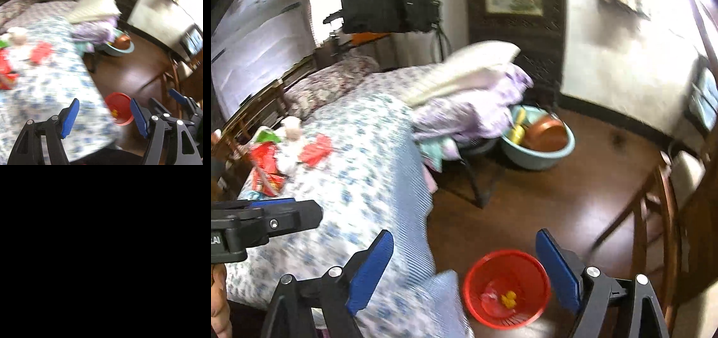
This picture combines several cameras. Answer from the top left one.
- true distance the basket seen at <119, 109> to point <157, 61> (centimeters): 96.4
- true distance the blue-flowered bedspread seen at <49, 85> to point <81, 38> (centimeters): 39.1
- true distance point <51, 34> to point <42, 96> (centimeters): 21.0
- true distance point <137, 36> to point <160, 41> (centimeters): 44.7
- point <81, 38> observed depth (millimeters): 473
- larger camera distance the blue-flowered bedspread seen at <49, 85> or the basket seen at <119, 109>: basket
